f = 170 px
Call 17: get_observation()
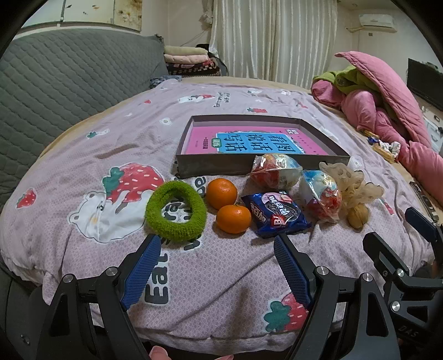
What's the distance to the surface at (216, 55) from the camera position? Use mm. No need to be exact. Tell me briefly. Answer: 2047 mm or so.
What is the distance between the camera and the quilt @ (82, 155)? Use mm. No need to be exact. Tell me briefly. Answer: 302 mm.
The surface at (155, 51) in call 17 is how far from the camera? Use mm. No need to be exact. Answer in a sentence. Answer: It's roughly 1167 mm from the lens.
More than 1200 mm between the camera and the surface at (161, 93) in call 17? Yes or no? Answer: No.
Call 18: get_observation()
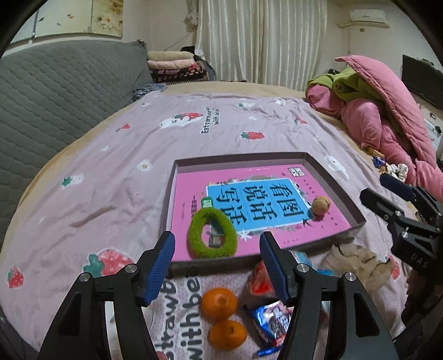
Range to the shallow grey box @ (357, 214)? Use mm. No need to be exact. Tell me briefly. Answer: 213 mm from the camera.
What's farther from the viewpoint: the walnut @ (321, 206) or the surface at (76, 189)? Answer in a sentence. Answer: The surface at (76, 189) lies farther out.
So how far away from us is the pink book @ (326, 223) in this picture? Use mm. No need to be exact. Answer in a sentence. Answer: It's 233 mm away.
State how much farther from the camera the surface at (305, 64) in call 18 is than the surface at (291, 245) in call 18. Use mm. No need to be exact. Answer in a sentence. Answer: The gap is 1812 mm.
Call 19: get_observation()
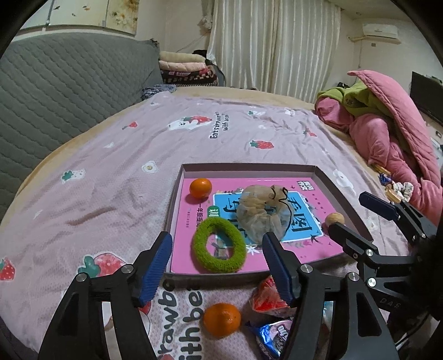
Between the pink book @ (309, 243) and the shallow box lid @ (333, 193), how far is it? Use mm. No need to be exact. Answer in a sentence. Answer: They're about 144 mm apart.
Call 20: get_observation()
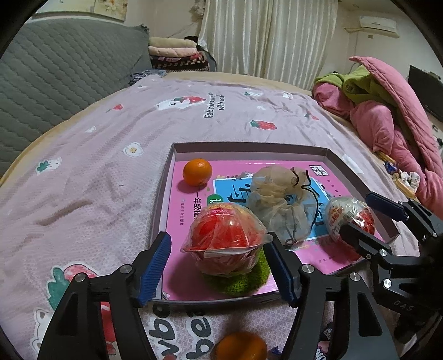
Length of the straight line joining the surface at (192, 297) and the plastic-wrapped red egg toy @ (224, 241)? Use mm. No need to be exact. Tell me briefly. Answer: About 66 mm.
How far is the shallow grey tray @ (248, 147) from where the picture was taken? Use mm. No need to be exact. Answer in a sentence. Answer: Its depth is about 279 mm.
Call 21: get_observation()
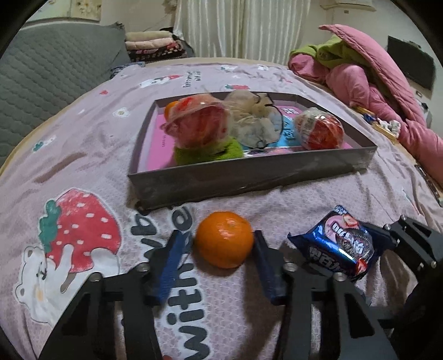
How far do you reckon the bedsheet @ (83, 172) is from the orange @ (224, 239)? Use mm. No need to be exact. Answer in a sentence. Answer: It comes to 207 mm.
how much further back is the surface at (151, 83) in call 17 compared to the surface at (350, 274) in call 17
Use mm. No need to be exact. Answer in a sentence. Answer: That's about 1025 mm.
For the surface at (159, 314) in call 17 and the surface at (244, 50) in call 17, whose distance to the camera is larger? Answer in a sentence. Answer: I'd go with the surface at (244, 50) in call 17.
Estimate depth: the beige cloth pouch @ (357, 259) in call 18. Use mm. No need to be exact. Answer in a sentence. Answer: The depth is 136 mm.
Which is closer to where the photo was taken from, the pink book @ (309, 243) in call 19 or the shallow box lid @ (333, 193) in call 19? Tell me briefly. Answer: Should be the pink book.
